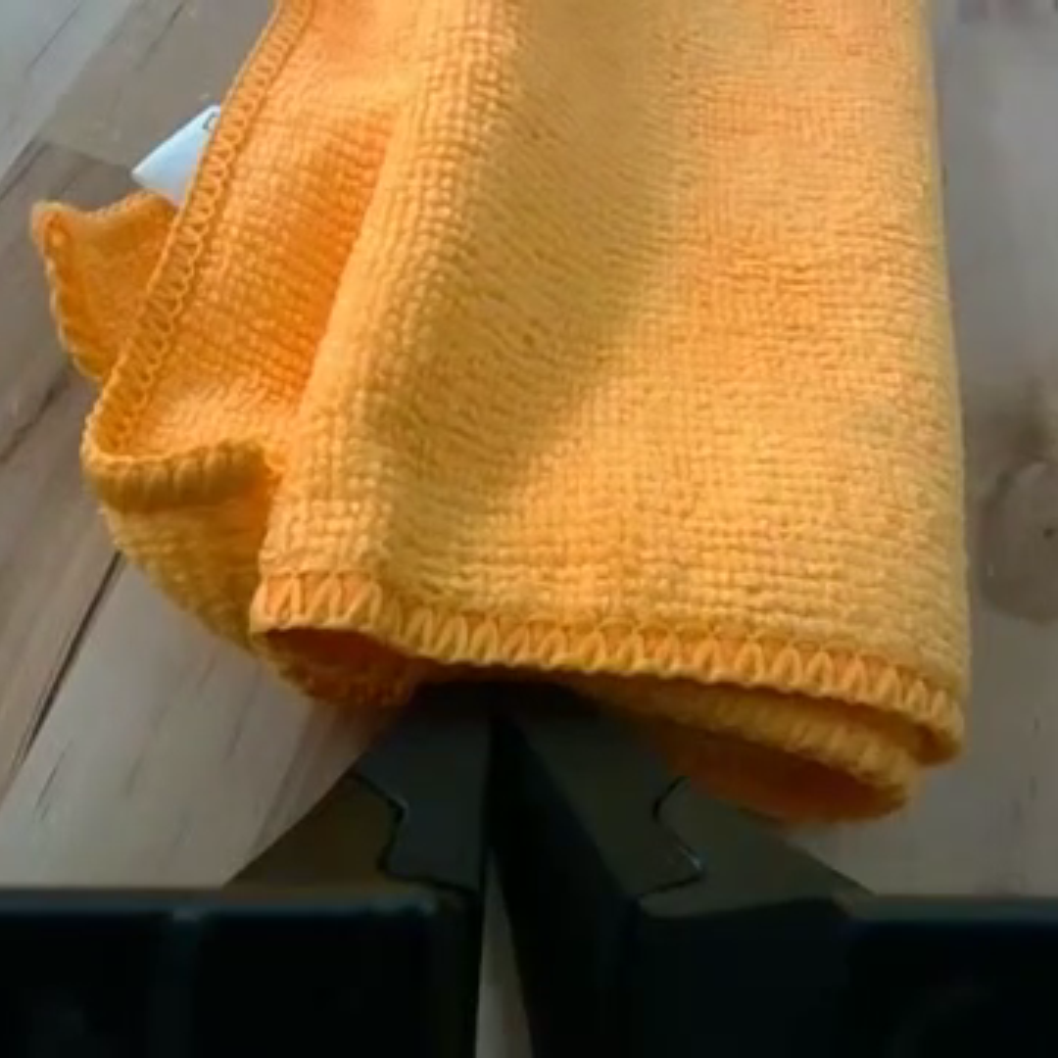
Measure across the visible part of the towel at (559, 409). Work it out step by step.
Physical size ≈ 8.9 cm
Endpoints: (95, 409), (956, 409)
Apparent size = 956 − 95 = 861 px
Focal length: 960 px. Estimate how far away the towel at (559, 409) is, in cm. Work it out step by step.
Distance from the camera = focal length × physical size / apparent size = 960 × 8.9 / 861 = 9.9 cm
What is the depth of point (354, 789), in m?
0.07
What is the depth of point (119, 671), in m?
0.11
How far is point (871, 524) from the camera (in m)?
0.09
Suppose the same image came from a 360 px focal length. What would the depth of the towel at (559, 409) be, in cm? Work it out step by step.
Distance from the camera = focal length × physical size / apparent size = 360 × 8.9 / 861 = 3.7 cm
